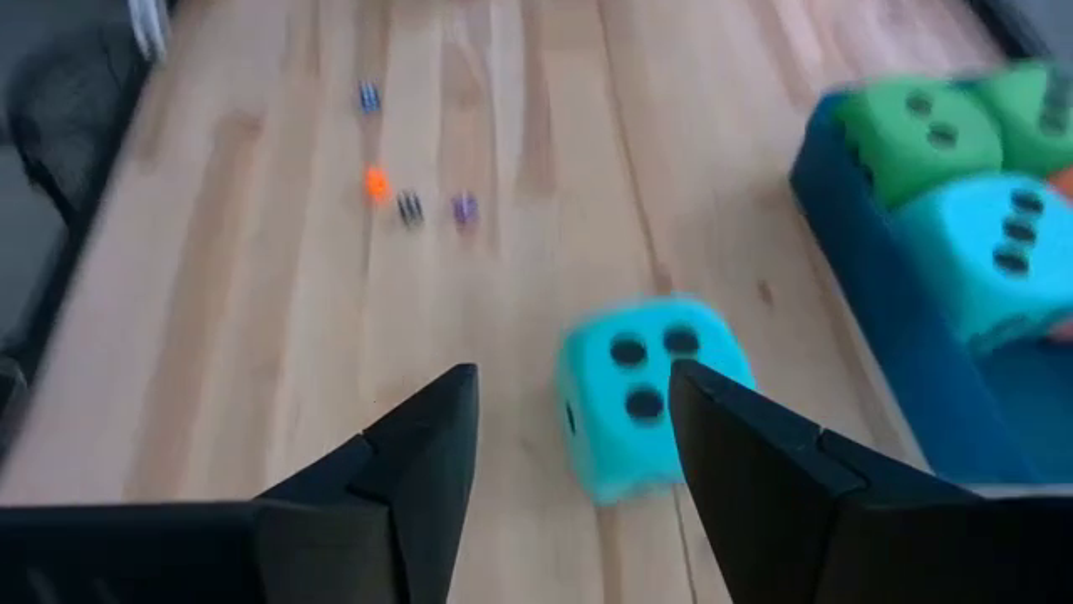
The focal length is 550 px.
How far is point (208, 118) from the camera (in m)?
0.42
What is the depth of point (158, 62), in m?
0.45
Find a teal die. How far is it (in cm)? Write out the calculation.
Position in the image: (624, 346)
Edges: (628, 307), (681, 480)
Size in pixels = √((681 - 628)² + (480 - 307)²) = 181 px
Physical size ≈ 8.0 cm
Distance from the camera = focal length × physical size / size in pixels = 550 × 8.0 / 181 = 24.3 cm
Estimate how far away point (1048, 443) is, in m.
0.31
